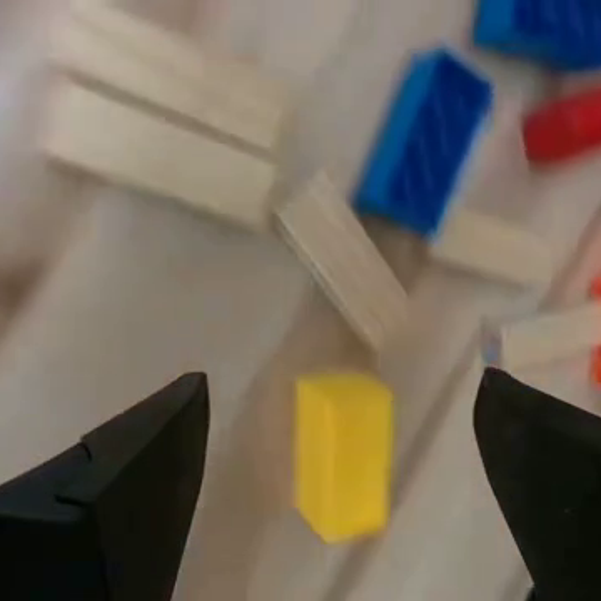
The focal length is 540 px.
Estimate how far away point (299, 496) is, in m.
0.232
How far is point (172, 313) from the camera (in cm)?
20.1
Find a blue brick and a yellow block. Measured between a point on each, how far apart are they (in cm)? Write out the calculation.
Blue brick: pixel (441, 107), depth ≈ 20.7 cm
Yellow block: pixel (344, 399), depth ≈ 20.6 cm
Difference in the image plane ≈ 11.8 cm
Depth difference = 20.7 − 20.6 = 0.1 cm
Straight-line distance = √(difference in the image plane² + depth difference²) = √(11.8² + 0.1²) = 11.8 cm
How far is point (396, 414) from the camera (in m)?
0.253
